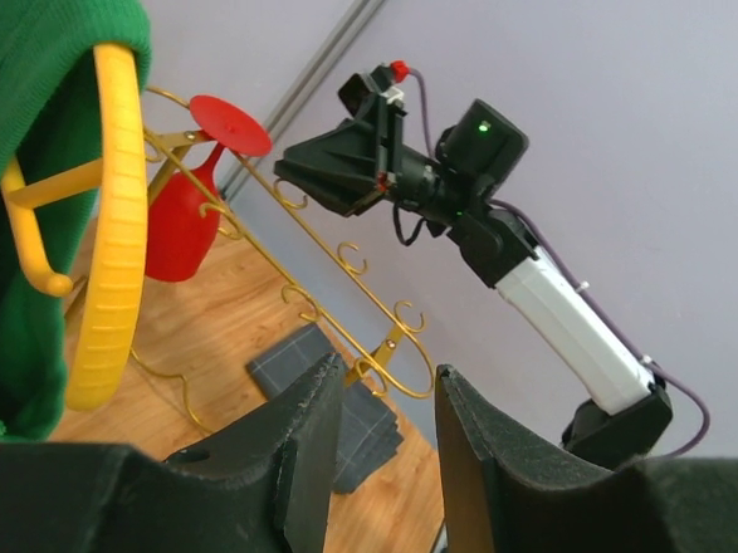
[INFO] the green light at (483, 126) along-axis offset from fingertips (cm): 35.1
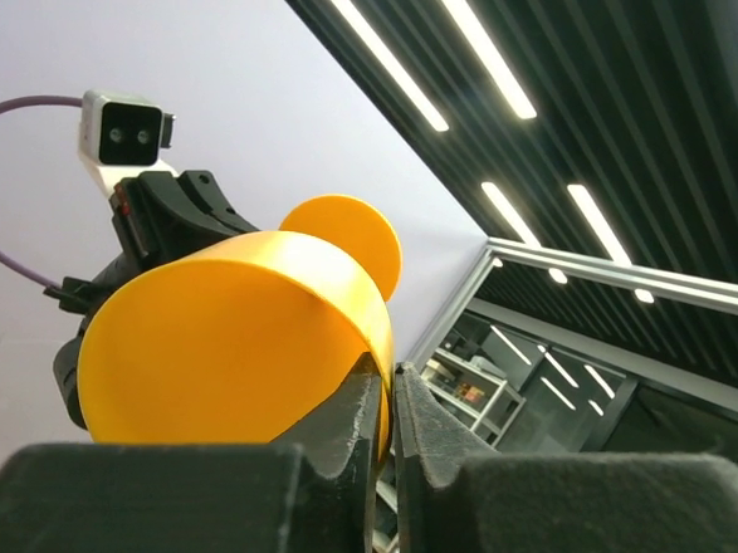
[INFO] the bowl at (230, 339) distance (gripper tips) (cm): 5.8
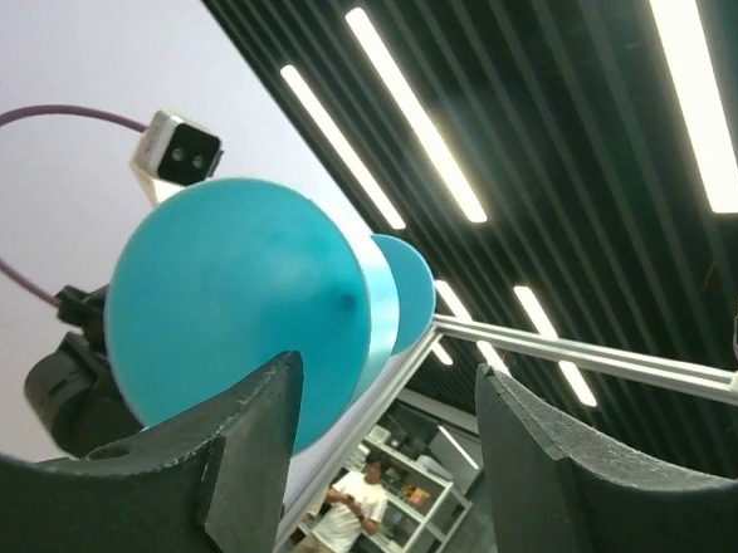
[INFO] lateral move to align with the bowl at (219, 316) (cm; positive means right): -5.5
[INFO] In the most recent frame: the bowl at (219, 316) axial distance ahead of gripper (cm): 1.7
